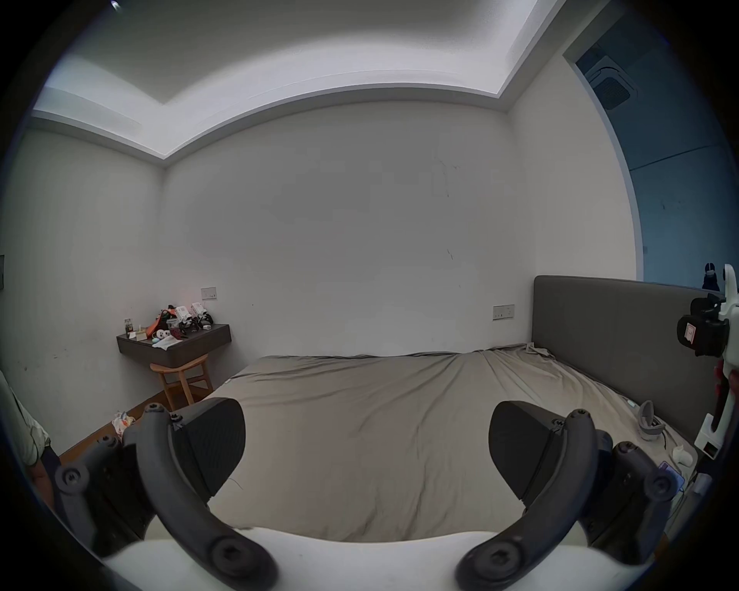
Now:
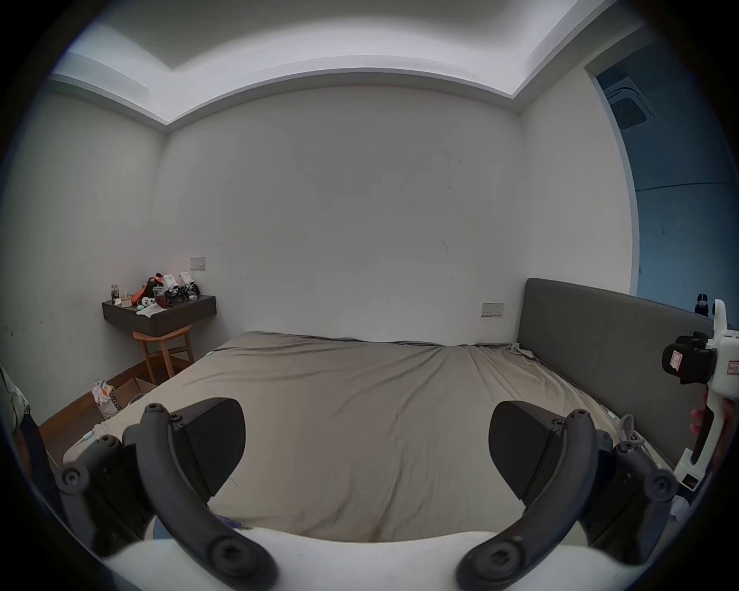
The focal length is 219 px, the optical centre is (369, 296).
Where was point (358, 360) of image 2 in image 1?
[375, 376]
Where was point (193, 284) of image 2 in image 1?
[206, 314]
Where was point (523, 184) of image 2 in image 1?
[519, 182]
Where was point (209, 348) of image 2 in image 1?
[227, 375]
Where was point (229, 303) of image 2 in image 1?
[243, 330]
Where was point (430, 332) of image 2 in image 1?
[444, 341]
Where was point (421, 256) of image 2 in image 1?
[427, 268]
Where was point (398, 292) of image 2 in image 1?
[408, 305]
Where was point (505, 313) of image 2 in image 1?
[516, 314]
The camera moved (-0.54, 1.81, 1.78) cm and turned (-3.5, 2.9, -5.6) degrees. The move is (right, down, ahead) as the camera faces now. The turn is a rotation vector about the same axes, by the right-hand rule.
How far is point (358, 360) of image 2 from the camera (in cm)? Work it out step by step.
In image 1: (375, 376)
Lens distortion: small
Without the rotation = (375, 376) rotated by (3.5, -2.9, 5.6) degrees = (357, 361)
Parallax in x = 357 - 358 = -1 px, too small to triangulate
Estimated depth: about 111.9 cm
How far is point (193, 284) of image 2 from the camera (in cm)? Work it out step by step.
In image 1: (206, 314)
Lens distortion: too large to triangulate
Estimated depth: about 130.9 cm
